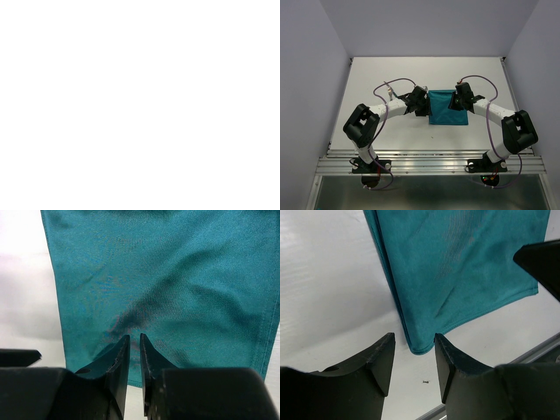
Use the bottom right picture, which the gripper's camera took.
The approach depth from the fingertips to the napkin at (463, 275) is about 3 in.
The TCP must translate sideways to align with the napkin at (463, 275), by 2 in right.
